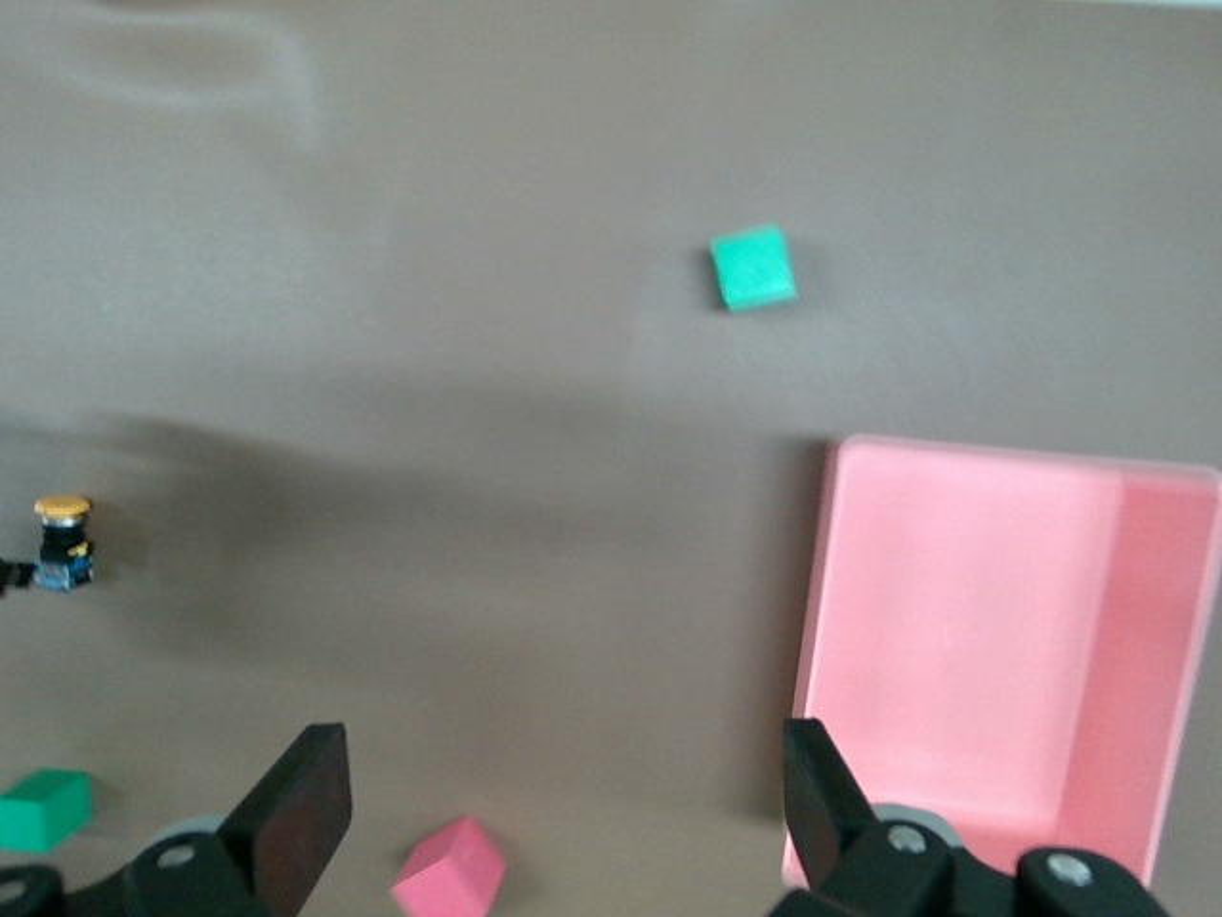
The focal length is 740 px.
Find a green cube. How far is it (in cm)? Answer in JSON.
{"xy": [753, 256], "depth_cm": 52.7}
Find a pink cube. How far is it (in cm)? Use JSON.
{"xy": [451, 874], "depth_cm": 60.7}
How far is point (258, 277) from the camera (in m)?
0.623
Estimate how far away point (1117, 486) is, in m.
0.559
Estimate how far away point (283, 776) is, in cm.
12.5
